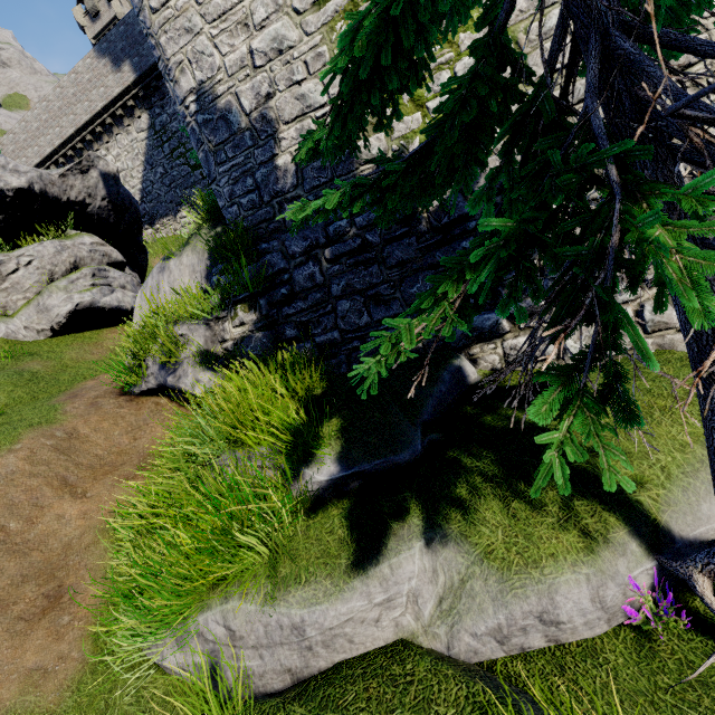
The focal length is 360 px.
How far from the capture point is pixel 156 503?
4387mm

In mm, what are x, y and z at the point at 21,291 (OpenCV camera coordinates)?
(-9728, -1926, 10359)

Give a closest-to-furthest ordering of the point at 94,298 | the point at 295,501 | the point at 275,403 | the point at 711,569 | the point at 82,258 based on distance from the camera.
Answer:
the point at 711,569
the point at 295,501
the point at 275,403
the point at 94,298
the point at 82,258

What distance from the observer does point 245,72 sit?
19.0 feet

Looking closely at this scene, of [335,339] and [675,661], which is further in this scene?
[335,339]

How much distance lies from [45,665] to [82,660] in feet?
1.10

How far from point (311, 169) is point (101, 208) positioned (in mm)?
11396

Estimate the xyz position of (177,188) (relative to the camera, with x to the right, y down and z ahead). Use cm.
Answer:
(-1087, -1019, 2153)

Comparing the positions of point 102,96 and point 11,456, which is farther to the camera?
point 102,96

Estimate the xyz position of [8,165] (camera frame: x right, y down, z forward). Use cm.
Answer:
(-1070, -587, 1096)

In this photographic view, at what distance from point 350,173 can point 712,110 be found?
5127 millimetres

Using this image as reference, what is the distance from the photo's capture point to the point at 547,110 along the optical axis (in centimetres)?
207

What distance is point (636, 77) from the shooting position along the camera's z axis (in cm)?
182

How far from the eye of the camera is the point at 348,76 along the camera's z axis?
2471 millimetres

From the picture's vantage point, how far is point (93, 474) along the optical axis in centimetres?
575

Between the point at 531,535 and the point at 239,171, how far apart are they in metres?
6.88

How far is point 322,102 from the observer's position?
5.59 metres

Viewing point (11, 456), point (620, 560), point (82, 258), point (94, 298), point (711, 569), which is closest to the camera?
point (711, 569)

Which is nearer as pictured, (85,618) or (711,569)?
(711,569)

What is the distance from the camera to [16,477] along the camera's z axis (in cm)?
516

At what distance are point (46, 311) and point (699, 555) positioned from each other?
13.9m

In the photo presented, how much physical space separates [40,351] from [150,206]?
55.1 feet

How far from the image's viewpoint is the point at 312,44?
5.37 m
